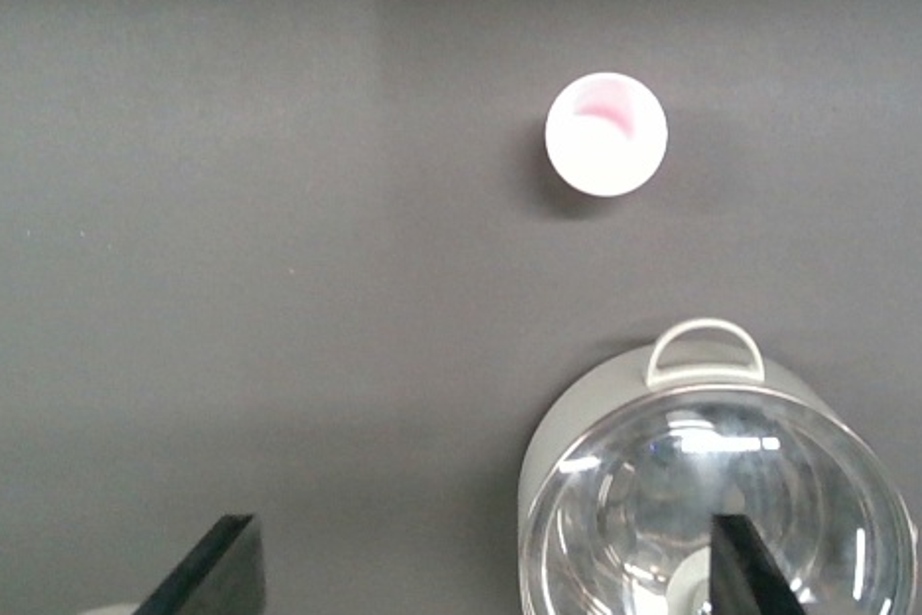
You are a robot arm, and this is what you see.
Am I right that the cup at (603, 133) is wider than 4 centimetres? yep
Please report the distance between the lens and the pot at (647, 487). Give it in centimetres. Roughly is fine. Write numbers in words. fifty-nine centimetres
